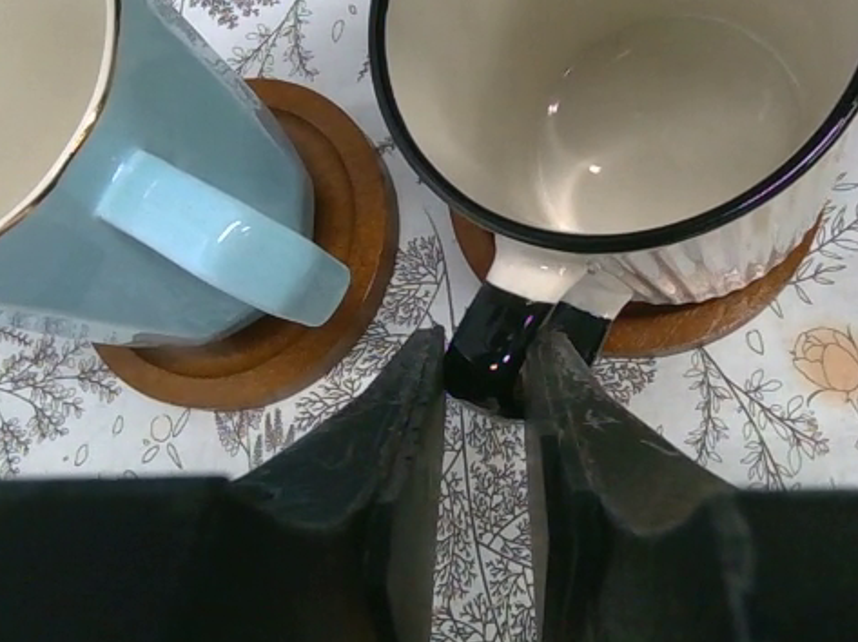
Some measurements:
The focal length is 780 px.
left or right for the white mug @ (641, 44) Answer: Looks like right.
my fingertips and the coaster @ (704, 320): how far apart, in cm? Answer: Something like 8.4 centimetres.
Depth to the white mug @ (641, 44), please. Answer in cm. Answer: About 20.1 centimetres.
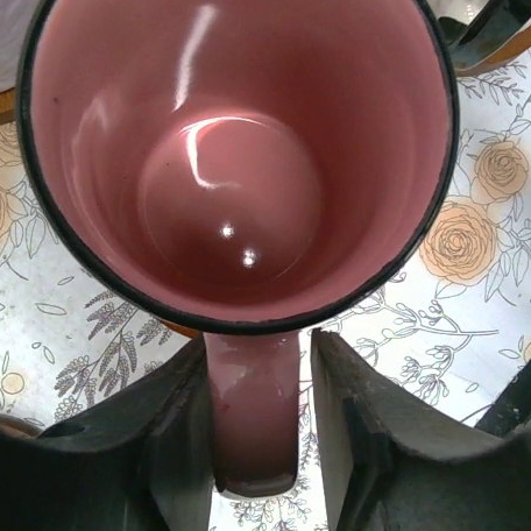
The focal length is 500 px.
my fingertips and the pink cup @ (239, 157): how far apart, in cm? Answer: Something like 5.4 centimetres.
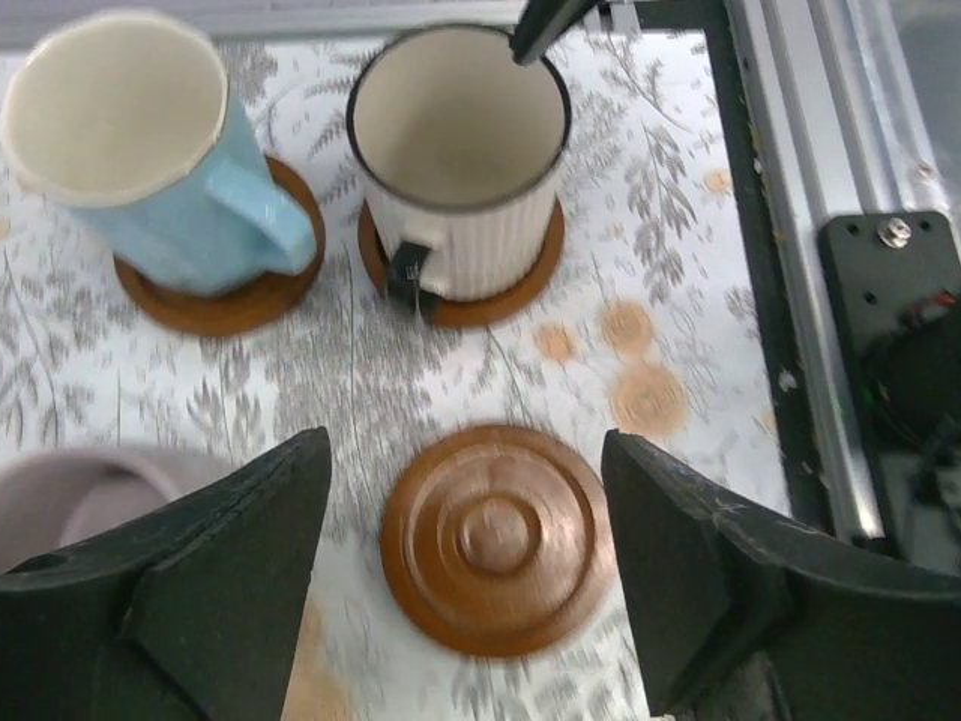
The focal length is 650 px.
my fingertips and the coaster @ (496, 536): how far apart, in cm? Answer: Something like 16.7 centimetres.
